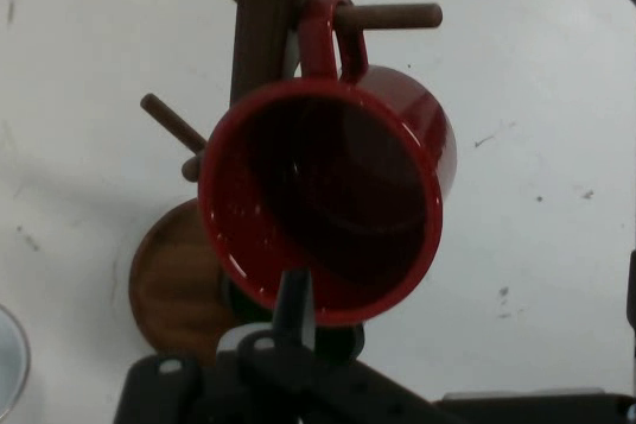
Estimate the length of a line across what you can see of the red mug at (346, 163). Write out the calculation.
Real span ≈ 12.1 cm
Edges: (251, 296), (409, 77)
Apparent span = √((409 − 251)² + (296 − 77)²) = 270 px
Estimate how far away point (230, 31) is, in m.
0.63
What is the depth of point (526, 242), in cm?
57.8
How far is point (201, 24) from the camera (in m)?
0.63
